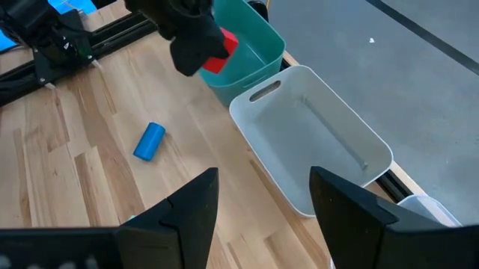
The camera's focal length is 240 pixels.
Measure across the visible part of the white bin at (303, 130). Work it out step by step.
Physical span ≈ 15.3 cm
Opposite edges: (264, 166), (350, 108)
Span in pixels = √((350 - 264)² + (166 - 108)²) = 104 px
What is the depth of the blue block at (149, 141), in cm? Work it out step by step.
Physical span ≈ 6.4 cm
Opposite edges: (141, 159), (158, 124)
Span in pixels = √((158 - 141)² + (159 - 124)²) = 39 px
Depth = focal length · physical span / span in pixels = 240 · 6.4 / 39 = 39.4 cm
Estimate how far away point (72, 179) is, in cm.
41.7
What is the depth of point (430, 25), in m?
1.579
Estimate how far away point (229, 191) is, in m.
0.377
